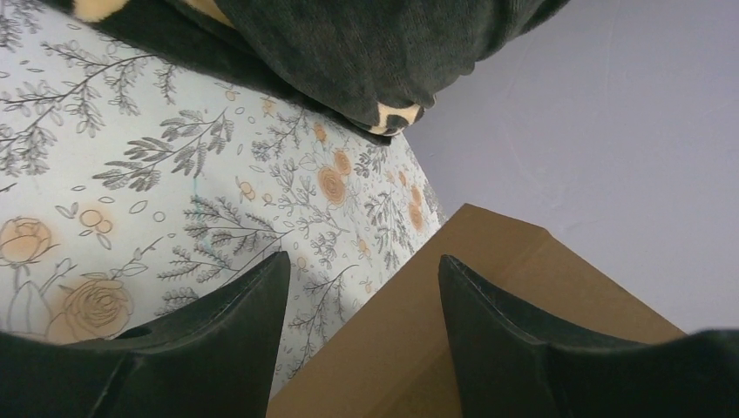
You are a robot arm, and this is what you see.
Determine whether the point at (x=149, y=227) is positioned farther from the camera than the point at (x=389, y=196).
no

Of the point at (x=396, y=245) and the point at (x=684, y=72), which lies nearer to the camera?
point at (x=396, y=245)

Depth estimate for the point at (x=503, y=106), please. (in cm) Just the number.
58.1

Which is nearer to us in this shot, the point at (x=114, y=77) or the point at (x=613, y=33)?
point at (x=114, y=77)

